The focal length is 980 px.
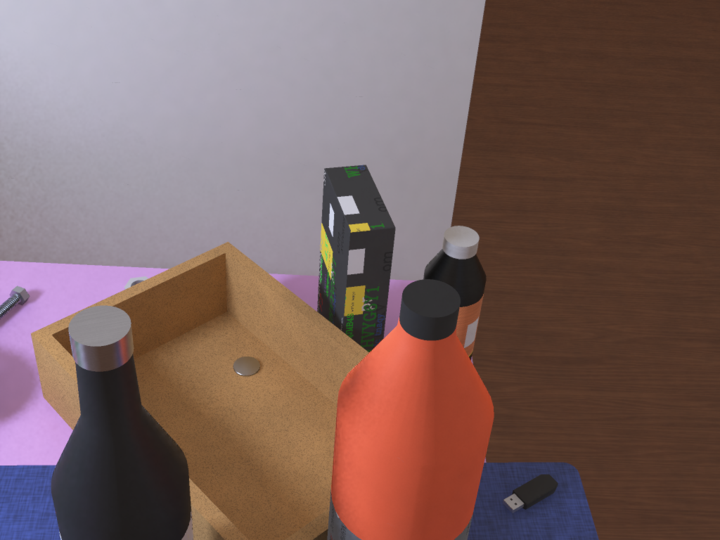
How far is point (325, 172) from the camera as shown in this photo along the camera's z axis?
84.2 centimetres

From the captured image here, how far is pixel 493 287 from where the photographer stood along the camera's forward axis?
219.1 centimetres

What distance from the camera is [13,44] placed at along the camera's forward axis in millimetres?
1037

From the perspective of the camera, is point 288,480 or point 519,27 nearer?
point 288,480

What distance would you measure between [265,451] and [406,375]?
33.4 cm

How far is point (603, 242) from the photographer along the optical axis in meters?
2.351

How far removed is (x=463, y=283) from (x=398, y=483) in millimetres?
334

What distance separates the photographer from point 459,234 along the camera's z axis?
83.3 cm

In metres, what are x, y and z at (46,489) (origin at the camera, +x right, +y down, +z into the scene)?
(-0.247, 0.173, 0.769)

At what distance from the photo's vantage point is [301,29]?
102.7 cm

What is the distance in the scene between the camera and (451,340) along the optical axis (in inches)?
19.84

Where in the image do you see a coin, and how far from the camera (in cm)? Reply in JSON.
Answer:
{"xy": [246, 366], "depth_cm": 88.2}

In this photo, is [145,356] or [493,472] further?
[145,356]

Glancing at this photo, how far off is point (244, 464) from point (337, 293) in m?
0.165

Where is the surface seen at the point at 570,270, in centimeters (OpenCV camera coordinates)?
(48.7, 0.1, 225.7)

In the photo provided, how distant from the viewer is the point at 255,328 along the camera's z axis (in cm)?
91.1

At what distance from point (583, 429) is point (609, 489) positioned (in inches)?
5.64

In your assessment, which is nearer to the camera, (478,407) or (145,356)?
(478,407)
